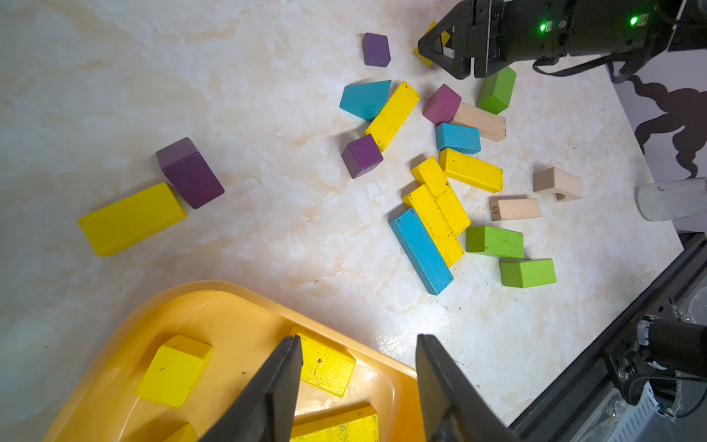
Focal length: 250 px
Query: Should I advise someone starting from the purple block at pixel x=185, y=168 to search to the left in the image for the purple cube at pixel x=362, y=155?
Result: no
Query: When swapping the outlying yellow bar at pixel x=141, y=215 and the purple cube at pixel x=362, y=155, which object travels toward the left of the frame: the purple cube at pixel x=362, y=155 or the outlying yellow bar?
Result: the purple cube
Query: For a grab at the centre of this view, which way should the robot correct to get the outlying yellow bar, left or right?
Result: left
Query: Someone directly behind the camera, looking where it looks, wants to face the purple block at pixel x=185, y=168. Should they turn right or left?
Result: left
